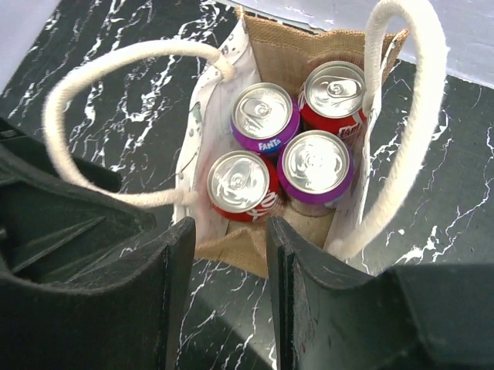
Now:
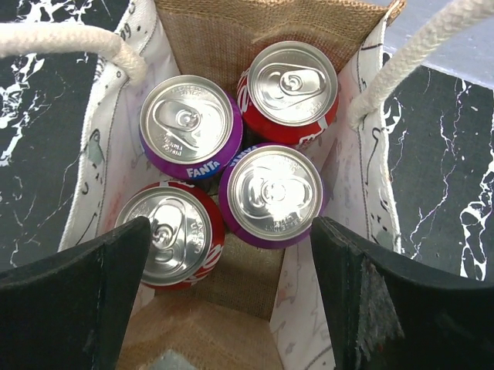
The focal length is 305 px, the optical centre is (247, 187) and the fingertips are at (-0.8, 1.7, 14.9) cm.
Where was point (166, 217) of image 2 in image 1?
[240, 170]
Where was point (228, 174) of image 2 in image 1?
[284, 148]
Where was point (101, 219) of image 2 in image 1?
[199, 160]
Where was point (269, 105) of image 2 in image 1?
[318, 103]
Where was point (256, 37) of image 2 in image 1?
[310, 59]
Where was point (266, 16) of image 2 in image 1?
[314, 45]
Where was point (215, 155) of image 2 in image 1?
[278, 134]
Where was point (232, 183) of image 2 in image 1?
[287, 154]
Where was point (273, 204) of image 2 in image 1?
[313, 169]
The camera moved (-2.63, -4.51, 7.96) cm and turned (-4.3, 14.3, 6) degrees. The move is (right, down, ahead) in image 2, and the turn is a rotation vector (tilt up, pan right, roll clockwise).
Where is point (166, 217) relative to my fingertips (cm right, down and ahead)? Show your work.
Match in image 1: (240, 170)
Lens distortion: small
With the camera's turn undone = (240, 170) rotated by (4.3, -14.3, -6) degrees = (158, 151)
Shift in y = 151 − 217 = -66 px
Pixels from centre = 151 − 187 = -36 px
Depth = (focal length × move down − pixels from centre × move ahead) ÷ shift = (305 × (-4.51) − (-36) × 7.96) ÷ (-66) = (-1375.55 − (-286.56)) ÷ (-66) = -1088.99 ÷ (-66) = 16.5 cm
Right of the camera = (x − centre x) × depth ÷ focal length = (166 − 247) × 16.5 ÷ 305 = -4.4 cm
Down from the camera = (y − centre y) × depth ÷ focal length = (217 − 187) × 16.5 ÷ 305 = 1.6 cm
From the fingertips = (right, down, depth) − fingertips = (-4.4, 1.6, 16.5) − (-0.8, 1.7, 14.9) = (-3.6, -0.1, 1.6) cm
If I closed now, would that point be between the fingertips? maybe
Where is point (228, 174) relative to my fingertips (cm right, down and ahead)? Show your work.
Match in image 1: (284, 148)
Lens distortion: small
With the camera's turn undone = (284, 148) rotated by (4.3, -14.3, -6) degrees = (202, 125)
Shift in y = 125 − 174 = -49 px
Pixels from centre = 125 − 187 = -62 px
Depth = (focal length × move down − pixels from centre × move ahead) ÷ shift = (305 × (-4.51) − (-62) × 7.96) ÷ (-49) = (-1375.55 − (-493.52)) ÷ (-49) = -882.03 ÷ (-49) = 18.0 cm
Right of the camera = (x − centre x) × depth ÷ focal length = (228 − 247) × 18.0 ÷ 305 = -1.1 cm
Down from the camera = (y − centre y) × depth ÷ focal length = (174 − 187) × 18.0 ÷ 305 = -0.8 cm
From the fingertips = (right, down, depth) − fingertips = (-1.1, -0.8, 18.0) − (-0.8, 1.7, 14.9) = (-0.3, -2.5, 3.1) cm
If I closed now, would that point be between the fingertips? no
